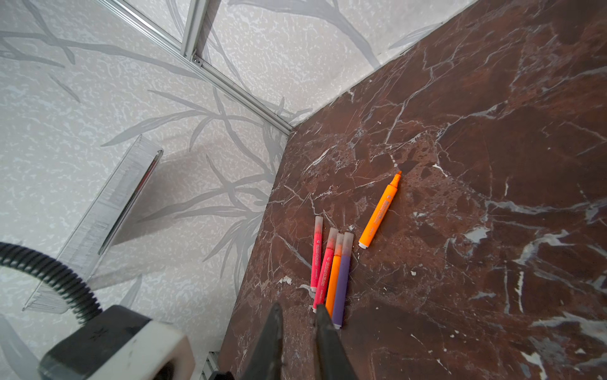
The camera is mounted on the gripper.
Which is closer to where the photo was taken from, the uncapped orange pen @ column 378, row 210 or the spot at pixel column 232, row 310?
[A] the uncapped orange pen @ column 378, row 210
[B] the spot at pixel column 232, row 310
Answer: [A]
